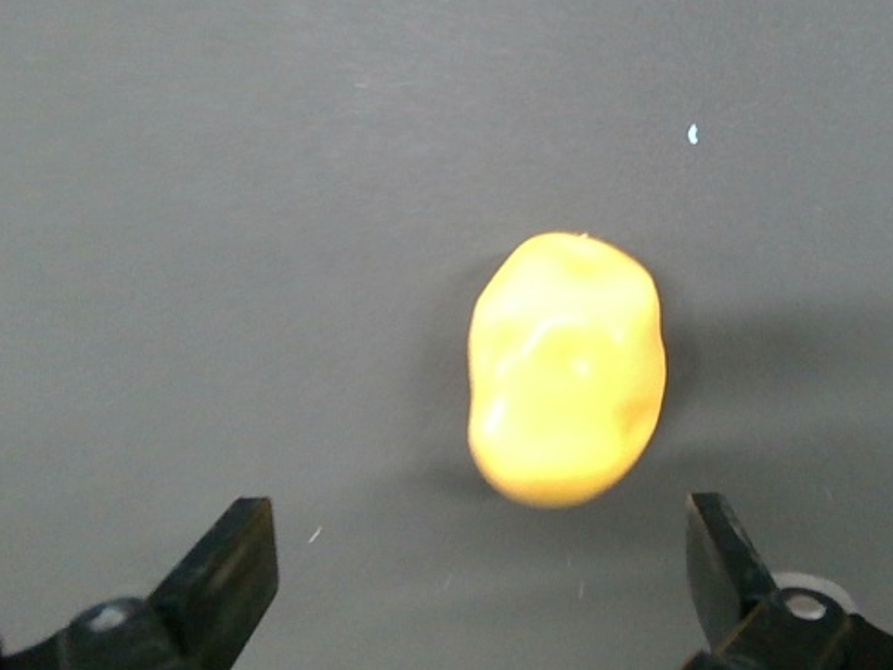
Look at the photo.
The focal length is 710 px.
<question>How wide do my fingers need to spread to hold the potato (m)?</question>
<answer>about 0.066 m</answer>
